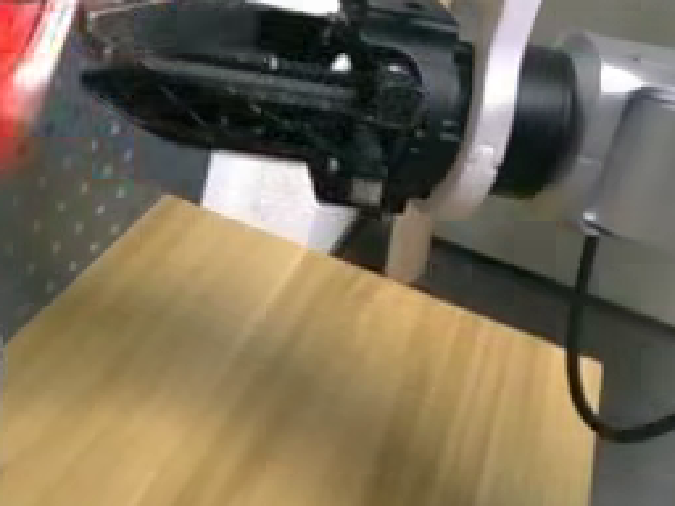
the surface at (x=117, y=454) or the surface at (x=259, y=341) in front - The surface at (x=117, y=454)
the surface at (x=402, y=25) camera depth - 33 cm
depth reading for the surface at (x=188, y=459) - 45 cm
the surface at (x=383, y=438) depth (from camera) - 50 cm
the surface at (x=77, y=169) z-depth - 48 cm
point-to-point distance the surface at (x=378, y=159)–the surface at (x=77, y=169) - 20 cm
depth to the surface at (x=378, y=159) - 33 cm
